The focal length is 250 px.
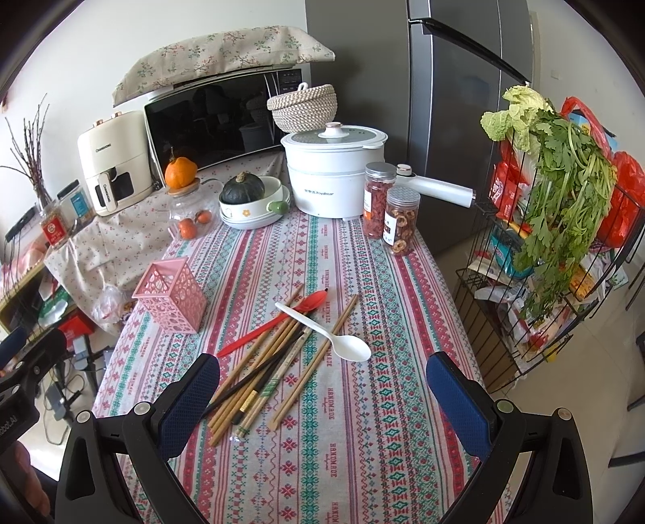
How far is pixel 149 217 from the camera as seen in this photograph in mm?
597

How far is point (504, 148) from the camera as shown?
0.297 metres

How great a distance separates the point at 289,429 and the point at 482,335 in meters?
0.470

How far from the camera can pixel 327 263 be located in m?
0.448

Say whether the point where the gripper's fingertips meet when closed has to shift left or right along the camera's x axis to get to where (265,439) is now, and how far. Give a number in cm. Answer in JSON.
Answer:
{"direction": "left", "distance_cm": 6.9}

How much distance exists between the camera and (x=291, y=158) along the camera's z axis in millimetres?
472

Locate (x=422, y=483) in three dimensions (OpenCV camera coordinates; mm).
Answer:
(104, 212, 184)

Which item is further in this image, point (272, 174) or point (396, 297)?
point (272, 174)

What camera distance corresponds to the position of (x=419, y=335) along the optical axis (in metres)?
0.328

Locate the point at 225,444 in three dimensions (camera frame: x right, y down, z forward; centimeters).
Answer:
(-11.8, 19.1, 23.3)

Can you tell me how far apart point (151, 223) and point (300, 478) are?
0.751 metres

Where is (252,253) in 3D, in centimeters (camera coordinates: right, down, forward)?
(-14.3, -6.1, 48.3)

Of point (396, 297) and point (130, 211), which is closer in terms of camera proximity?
point (396, 297)

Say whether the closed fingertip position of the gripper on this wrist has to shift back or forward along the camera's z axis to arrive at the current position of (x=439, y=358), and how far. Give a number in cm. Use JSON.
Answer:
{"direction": "back", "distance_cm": 3.4}

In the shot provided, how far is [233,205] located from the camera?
0.480m

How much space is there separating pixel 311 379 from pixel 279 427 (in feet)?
0.241

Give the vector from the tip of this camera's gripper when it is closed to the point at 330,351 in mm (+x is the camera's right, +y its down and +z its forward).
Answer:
(7, 54, 195)

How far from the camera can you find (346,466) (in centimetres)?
21.2

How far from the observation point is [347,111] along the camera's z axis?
0.696 m

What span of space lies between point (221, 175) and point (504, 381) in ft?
3.010

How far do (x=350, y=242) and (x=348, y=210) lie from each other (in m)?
0.080

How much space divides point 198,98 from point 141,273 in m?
0.544

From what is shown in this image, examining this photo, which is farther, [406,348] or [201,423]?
[406,348]

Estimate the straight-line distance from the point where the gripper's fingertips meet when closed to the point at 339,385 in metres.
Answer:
0.182

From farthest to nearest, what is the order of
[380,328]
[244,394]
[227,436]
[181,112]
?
[181,112], [380,328], [244,394], [227,436]

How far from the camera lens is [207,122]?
502 millimetres

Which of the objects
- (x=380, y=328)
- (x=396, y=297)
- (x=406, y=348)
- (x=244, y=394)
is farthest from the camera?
(x=396, y=297)
